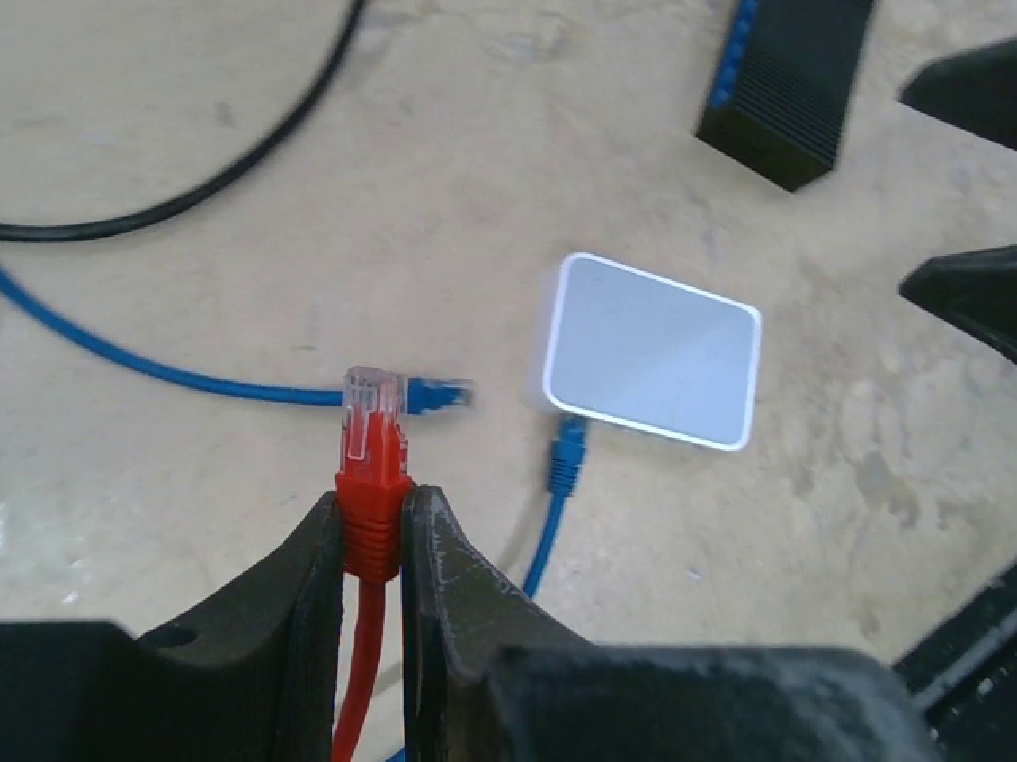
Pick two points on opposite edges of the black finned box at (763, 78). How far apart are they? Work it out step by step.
Physical span ≈ 6.9 cm
Edge pixels: (717, 68), (848, 99)
Span in pixels = √((848 - 717)² + (99 - 68)²) = 135 px
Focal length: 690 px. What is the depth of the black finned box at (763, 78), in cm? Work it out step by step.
Distance = focal length · physical span / span in pixels = 690 · 6.9 / 135 = 35.3 cm
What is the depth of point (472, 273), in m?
0.303
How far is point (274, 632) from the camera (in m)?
0.076
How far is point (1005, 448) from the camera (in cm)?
38.2
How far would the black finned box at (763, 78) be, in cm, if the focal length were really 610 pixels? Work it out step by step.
Distance = focal length · physical span / span in pixels = 610 · 6.9 / 135 = 31.2 cm
